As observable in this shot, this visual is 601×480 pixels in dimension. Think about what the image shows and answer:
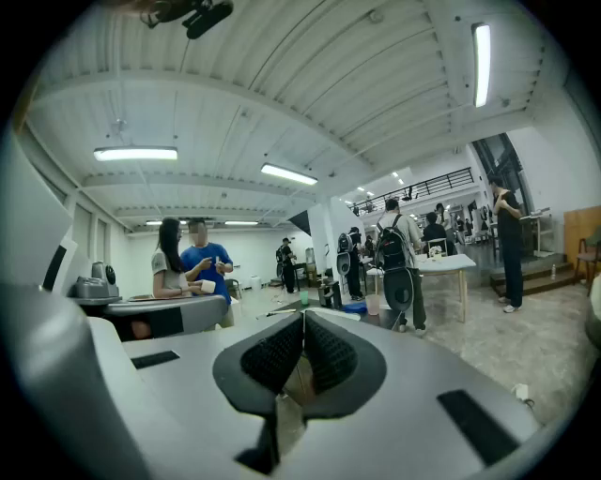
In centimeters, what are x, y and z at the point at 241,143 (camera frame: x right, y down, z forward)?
(-98.8, -156.9, 187.9)

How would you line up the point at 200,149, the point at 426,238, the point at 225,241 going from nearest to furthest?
1. the point at 200,149
2. the point at 426,238
3. the point at 225,241

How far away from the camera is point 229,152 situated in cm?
199.3

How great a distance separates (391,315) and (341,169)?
3.301 m

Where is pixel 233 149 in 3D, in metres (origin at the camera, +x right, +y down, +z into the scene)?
(-1.164, -1.536, 1.949)

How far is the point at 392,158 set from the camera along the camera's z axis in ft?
8.635

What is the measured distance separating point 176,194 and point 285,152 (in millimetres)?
2871

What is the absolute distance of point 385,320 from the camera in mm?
636

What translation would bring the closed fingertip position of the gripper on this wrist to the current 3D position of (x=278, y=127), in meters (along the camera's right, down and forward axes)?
(-0.371, -1.733, 1.621)

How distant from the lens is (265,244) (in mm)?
5846

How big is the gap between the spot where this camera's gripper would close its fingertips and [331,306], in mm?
997

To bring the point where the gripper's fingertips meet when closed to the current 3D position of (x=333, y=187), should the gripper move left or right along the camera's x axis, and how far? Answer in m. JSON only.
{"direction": "right", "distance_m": 0.845}

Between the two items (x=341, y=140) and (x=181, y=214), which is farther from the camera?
(x=181, y=214)

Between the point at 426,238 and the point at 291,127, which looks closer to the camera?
the point at 291,127

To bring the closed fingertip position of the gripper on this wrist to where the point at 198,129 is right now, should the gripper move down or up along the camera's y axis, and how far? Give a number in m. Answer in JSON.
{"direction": "up", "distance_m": 1.603}

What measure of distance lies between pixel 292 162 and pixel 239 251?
4.077 metres

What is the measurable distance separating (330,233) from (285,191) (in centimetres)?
174.3

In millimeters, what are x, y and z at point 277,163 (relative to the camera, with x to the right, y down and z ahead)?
(-536, -1589, 2604)

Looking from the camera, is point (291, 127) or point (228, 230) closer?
point (291, 127)

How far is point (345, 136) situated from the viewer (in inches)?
81.80

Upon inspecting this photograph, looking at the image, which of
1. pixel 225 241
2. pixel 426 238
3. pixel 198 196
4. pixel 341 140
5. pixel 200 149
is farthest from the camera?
pixel 225 241

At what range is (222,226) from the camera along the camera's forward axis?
5.029 m

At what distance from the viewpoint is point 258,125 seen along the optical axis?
160.3 centimetres

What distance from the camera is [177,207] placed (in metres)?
3.289

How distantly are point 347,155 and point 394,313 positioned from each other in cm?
262.6

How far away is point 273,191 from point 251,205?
1305 millimetres

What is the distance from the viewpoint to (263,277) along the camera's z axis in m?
5.706
